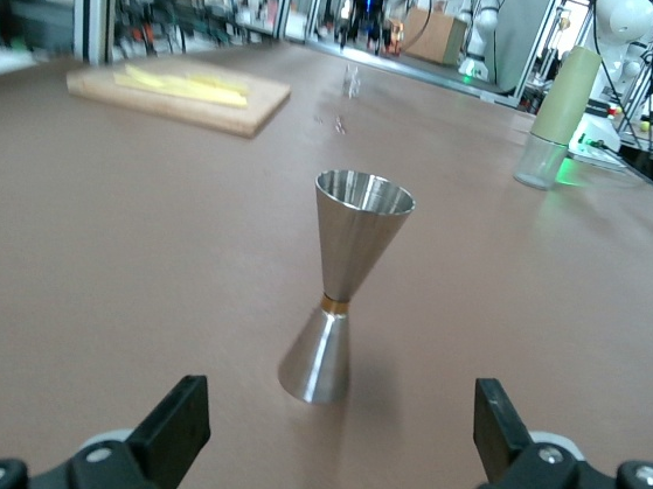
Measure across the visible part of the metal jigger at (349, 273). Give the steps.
Physical size ≈ 12.3 cm
Edge pixels: (324, 401), (369, 175)
Apparent size = sqrt((369 - 324)^2 + (401 - 175)^2) = 230 px
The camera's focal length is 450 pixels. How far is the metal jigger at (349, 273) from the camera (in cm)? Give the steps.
Depth = focal length * physical size / apparent size = 450 * 12.3 / 230 = 24.1 cm
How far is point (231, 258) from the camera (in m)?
0.337
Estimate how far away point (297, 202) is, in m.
0.460
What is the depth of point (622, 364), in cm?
35.1
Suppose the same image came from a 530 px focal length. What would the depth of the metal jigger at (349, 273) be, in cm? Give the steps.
Depth = focal length * physical size / apparent size = 530 * 12.3 / 230 = 28.3 cm
